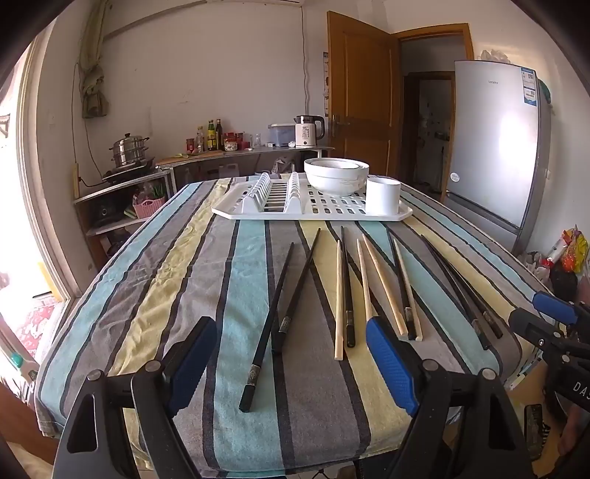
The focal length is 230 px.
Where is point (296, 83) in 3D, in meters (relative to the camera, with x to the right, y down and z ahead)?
(0.032, -1.499, 1.523)

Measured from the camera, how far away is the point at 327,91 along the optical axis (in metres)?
1.373

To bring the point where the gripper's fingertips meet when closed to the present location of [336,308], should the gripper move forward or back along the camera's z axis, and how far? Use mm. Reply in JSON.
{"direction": "forward", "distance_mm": 86}

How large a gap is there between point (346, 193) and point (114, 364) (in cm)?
51.4

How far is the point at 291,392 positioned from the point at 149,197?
1472mm

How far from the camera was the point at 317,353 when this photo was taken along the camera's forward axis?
0.562 feet

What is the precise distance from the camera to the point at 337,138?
5.109 ft

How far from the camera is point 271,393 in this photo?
140mm

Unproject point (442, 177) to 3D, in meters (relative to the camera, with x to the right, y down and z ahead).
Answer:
(2.682, -1.452, 3.229)

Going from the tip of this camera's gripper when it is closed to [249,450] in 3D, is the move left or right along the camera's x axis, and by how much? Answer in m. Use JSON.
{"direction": "left", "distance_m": 0.027}

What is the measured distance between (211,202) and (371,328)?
494 mm

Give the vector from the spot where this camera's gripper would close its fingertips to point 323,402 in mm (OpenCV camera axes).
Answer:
(22, 65, 2)

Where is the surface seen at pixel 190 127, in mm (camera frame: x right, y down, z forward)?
(-793, -1020, 1426)

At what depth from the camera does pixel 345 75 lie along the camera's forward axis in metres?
1.286

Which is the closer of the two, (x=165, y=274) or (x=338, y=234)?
(x=165, y=274)

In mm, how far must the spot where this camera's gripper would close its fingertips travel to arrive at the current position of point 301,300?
97

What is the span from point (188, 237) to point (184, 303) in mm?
165

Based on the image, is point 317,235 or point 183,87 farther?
point 183,87

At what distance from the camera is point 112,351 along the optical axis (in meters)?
0.151

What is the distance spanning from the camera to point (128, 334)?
17.2cm

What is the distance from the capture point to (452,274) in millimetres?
257

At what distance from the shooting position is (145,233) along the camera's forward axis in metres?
0.371

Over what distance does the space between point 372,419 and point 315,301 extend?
5.12 inches

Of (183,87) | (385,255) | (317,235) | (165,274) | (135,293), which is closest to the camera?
(135,293)

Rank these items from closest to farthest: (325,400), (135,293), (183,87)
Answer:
(325,400), (135,293), (183,87)

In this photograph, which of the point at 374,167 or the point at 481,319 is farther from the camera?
the point at 374,167

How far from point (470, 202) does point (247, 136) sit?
162.2cm
